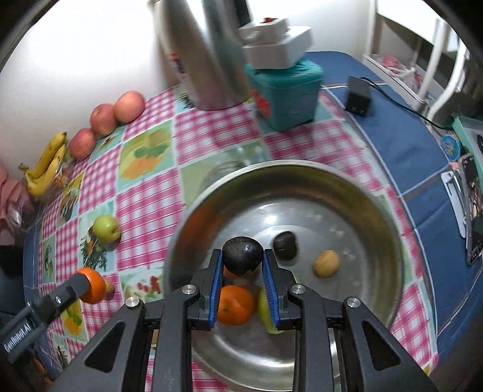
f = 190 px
Would the dark round fruit near (242, 255) make it through a 4 cm-wide passage?
(A) No
(B) Yes
B

What's the length of the vector from the mandarin near (235, 305) to the small tan fruit near (326, 263)?
(A) 8.7 cm
(B) 13.2 cm
A

Along the viewing direction, how far away is the steel bowl?
(A) 9.9 cm
(B) 14.1 cm
(C) 20.2 cm
B

